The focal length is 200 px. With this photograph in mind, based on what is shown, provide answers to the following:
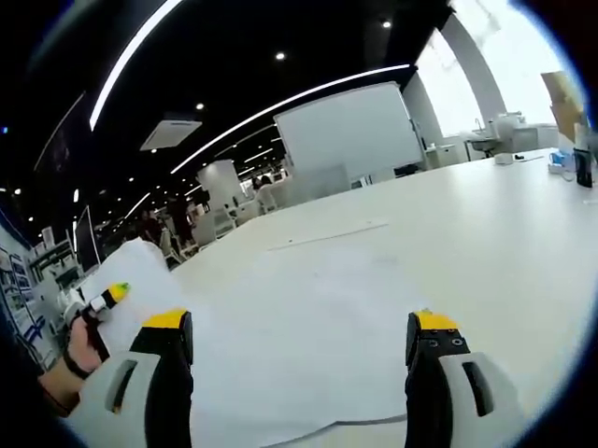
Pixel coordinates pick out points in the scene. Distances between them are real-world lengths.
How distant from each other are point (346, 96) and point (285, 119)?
1.481 feet

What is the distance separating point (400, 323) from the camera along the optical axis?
150 millimetres

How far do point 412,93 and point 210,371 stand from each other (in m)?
5.86

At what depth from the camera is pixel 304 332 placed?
0.614 feet

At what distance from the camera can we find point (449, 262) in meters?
0.19

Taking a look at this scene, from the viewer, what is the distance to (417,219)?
0.35m

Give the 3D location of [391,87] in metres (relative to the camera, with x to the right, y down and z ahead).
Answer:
(0.652, -0.981, 1.010)

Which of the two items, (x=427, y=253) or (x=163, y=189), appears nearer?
(x=427, y=253)

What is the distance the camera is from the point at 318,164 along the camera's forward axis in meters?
1.26

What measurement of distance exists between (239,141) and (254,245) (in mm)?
5168

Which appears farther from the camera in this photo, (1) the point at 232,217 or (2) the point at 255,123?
(2) the point at 255,123

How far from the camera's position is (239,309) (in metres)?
0.27

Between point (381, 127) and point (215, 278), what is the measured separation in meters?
1.30

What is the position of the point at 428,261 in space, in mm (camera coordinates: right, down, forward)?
(171, 47, 217)

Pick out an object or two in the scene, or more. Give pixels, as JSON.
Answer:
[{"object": "worktop", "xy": [486, 233]}]

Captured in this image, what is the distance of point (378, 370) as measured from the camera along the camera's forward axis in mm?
113

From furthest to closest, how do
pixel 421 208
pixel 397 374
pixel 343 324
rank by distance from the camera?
pixel 421 208 → pixel 343 324 → pixel 397 374

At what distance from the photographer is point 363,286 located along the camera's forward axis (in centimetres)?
23.0
